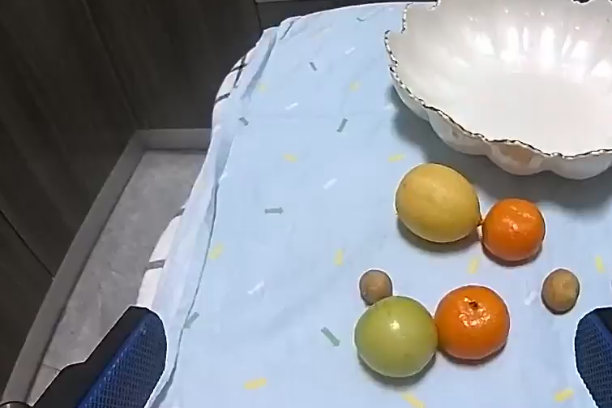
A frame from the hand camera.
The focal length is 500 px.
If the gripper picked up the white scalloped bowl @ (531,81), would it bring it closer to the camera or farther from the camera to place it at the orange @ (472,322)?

closer

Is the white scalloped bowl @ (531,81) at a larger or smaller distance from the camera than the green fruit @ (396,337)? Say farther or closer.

farther

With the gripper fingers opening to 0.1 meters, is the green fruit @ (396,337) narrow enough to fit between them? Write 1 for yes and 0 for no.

1

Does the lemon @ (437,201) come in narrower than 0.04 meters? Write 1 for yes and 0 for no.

0

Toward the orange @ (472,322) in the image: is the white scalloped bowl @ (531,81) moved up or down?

down

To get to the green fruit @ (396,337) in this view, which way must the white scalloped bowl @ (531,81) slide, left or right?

left

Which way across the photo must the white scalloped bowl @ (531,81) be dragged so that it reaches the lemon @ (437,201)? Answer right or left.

left

